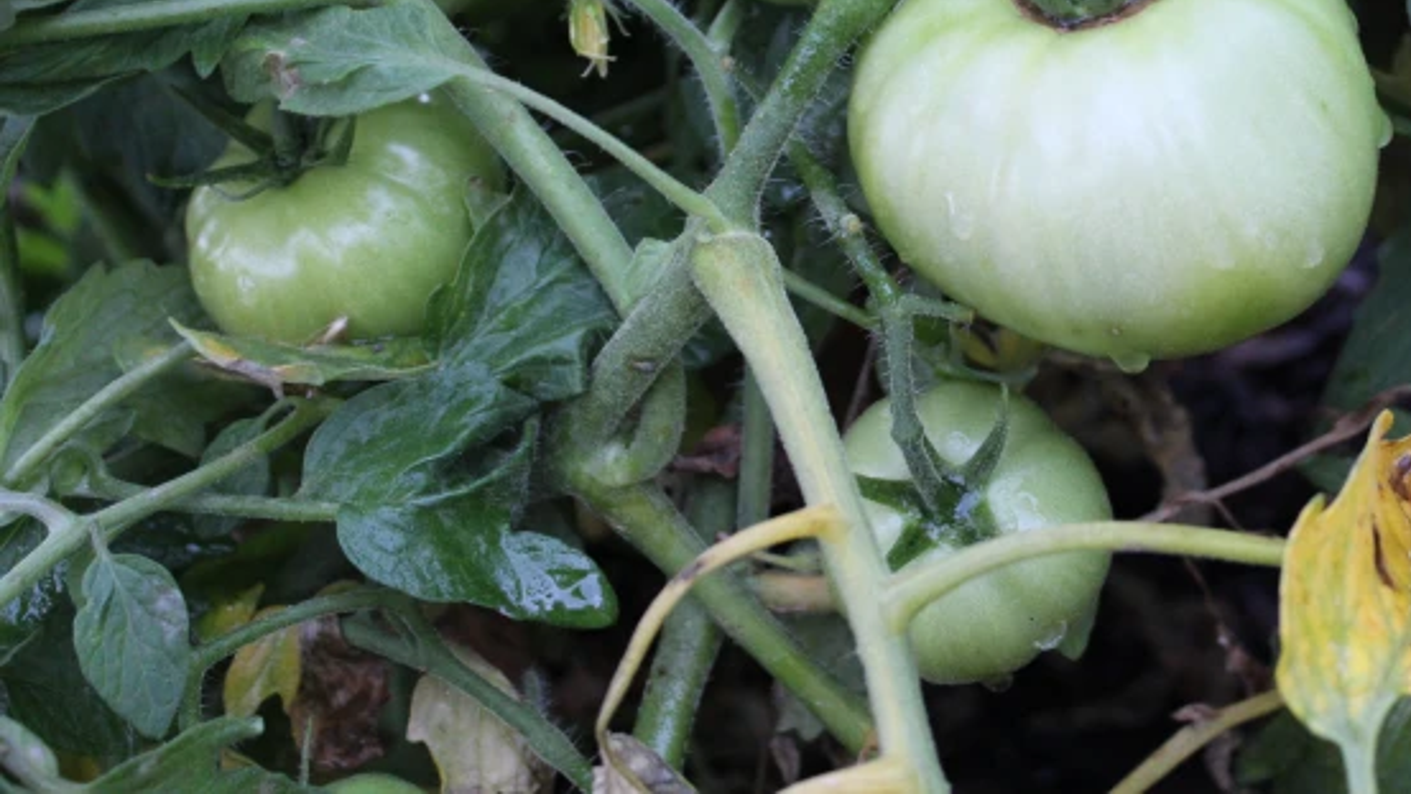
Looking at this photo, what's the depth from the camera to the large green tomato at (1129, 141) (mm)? 437 millimetres
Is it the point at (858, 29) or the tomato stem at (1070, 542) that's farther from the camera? The point at (858, 29)
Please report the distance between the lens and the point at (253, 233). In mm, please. 499 millimetres
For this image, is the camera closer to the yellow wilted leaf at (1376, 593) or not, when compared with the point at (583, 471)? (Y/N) Y
